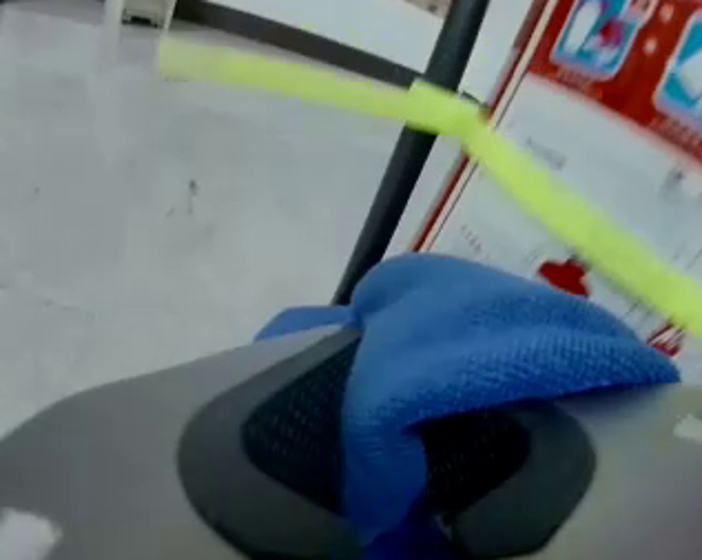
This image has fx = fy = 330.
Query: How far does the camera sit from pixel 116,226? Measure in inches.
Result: 10.2
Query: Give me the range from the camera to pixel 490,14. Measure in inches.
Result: 40.3
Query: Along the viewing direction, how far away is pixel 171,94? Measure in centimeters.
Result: 46.2
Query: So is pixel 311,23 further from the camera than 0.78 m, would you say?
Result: Yep
